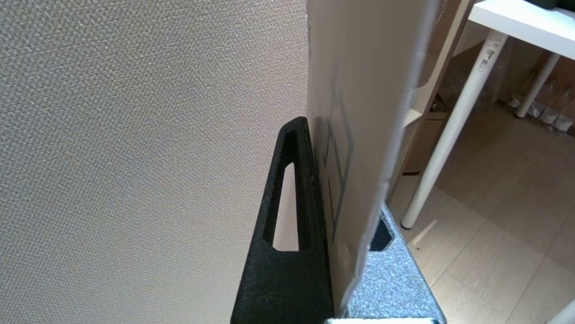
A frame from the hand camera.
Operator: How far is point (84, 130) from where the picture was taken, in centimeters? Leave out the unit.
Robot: 13
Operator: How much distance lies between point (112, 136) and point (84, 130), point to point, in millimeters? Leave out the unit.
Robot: 10
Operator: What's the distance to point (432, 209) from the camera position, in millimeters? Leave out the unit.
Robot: 1369
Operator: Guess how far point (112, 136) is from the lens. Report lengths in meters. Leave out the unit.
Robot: 0.14
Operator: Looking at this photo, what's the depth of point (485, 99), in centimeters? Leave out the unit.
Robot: 178
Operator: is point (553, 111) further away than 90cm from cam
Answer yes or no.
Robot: yes
